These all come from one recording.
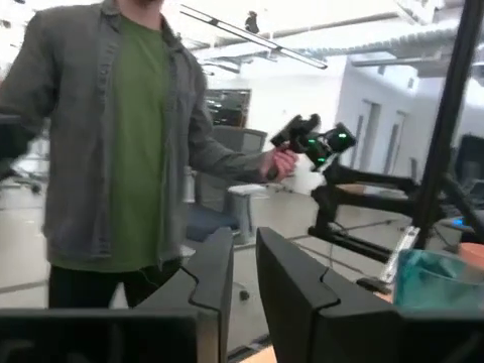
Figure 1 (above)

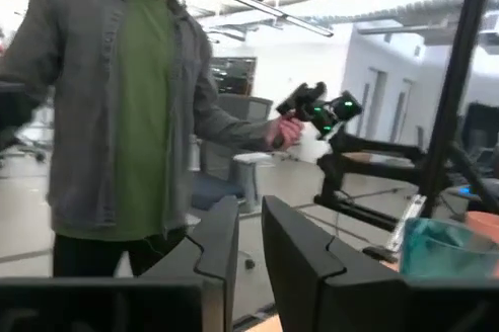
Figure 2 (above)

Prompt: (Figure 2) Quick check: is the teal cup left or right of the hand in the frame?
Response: right

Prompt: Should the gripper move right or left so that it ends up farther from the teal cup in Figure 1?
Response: left

